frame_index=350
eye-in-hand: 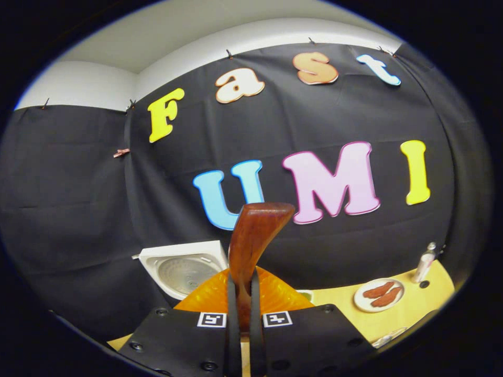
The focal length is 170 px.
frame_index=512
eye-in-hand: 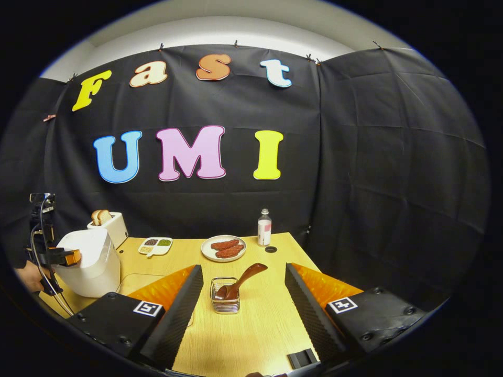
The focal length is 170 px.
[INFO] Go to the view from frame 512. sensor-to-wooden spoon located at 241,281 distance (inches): 14
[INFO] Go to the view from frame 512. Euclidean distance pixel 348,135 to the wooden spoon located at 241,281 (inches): 36
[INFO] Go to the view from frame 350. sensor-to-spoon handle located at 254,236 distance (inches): 4
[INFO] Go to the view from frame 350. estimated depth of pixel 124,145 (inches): 29
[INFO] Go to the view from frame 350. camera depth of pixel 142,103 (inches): 30
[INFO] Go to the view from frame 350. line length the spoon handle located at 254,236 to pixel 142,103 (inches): 45
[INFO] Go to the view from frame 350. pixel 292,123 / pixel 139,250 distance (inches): 41
